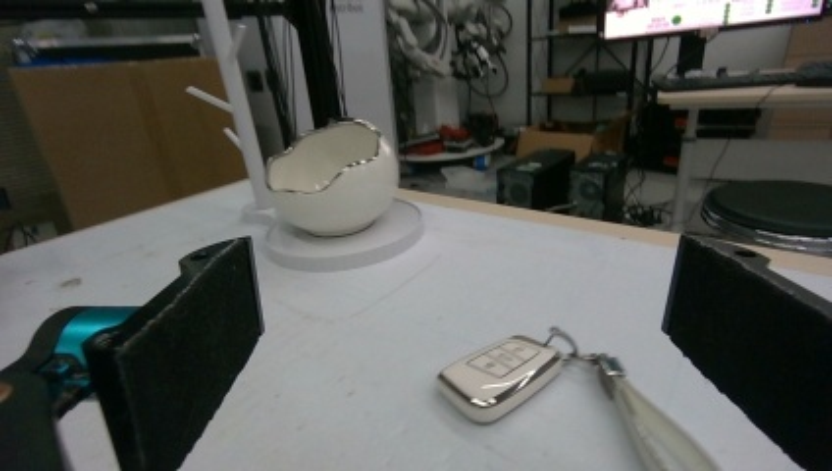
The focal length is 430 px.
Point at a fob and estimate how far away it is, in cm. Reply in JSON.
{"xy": [495, 377], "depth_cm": 22.6}
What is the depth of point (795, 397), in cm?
6.4
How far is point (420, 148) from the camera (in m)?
3.170
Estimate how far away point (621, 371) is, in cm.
22.9
